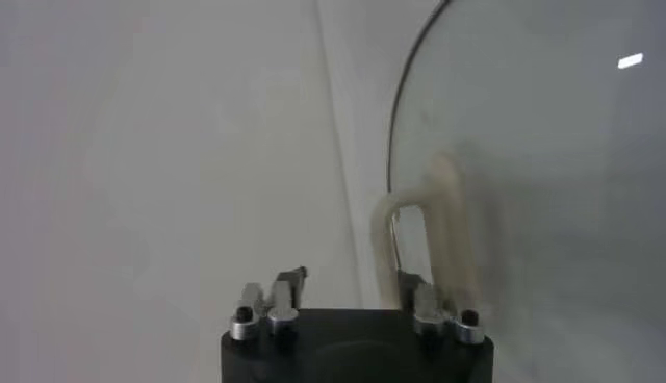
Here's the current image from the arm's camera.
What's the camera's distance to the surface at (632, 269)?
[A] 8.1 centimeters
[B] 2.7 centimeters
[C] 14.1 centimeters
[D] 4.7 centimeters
[C] 14.1 centimeters
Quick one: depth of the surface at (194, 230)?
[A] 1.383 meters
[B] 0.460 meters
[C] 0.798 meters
[B] 0.460 meters
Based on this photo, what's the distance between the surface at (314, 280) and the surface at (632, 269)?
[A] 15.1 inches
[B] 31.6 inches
[A] 15.1 inches
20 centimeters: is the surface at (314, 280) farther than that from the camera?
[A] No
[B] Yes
[B] Yes
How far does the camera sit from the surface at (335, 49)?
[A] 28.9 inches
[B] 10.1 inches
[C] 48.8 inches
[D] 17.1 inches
[D] 17.1 inches
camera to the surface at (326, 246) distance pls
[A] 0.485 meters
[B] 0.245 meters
[A] 0.485 meters
